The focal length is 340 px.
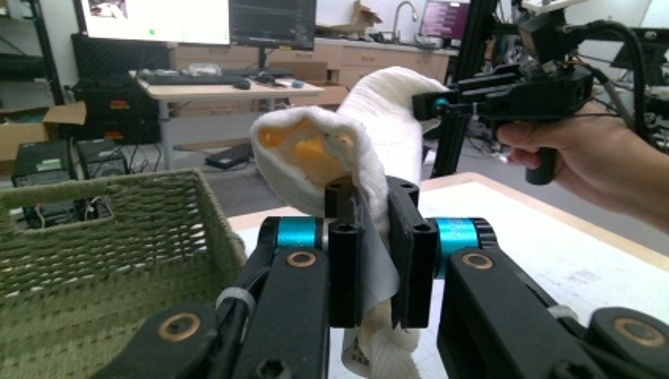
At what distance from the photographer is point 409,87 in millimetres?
316

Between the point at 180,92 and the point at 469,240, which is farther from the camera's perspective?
the point at 180,92

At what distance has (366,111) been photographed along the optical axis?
0.297 meters

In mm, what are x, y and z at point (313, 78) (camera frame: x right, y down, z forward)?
(-157, -858, 2666)

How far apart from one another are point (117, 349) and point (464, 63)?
1.627 metres

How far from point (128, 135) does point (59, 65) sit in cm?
68.1

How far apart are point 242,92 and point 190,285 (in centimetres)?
128.6

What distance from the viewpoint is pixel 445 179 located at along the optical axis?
0.801 metres

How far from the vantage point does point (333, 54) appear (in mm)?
2762

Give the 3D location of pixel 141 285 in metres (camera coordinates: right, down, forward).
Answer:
(-0.212, 0.107, 0.374)

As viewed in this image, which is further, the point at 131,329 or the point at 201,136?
the point at 201,136

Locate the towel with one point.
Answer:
(354, 149)

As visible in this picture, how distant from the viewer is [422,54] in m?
3.235

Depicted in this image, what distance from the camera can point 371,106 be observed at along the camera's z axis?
304mm

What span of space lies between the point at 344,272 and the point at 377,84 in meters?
0.275

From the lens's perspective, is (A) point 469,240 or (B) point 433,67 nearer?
(A) point 469,240

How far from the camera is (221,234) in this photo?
0.982 feet

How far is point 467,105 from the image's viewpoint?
282mm
